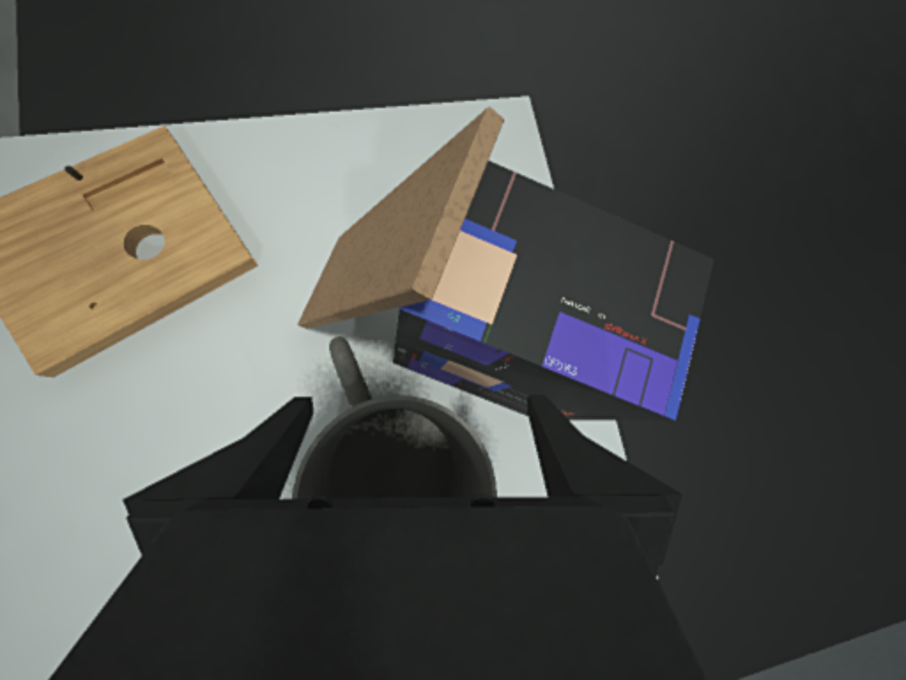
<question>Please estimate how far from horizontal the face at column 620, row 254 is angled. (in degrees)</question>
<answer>0°</answer>
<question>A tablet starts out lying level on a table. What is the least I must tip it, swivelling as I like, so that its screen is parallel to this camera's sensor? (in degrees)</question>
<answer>14°</answer>
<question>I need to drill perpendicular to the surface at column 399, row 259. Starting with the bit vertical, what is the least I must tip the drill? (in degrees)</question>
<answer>67°</answer>
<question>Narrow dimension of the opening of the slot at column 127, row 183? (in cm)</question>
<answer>1.2 centimeters</answer>
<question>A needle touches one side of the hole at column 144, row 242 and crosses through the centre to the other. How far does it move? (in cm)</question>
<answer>2.3 centimeters</answer>
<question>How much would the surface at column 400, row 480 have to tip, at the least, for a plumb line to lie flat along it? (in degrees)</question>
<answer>90°</answer>
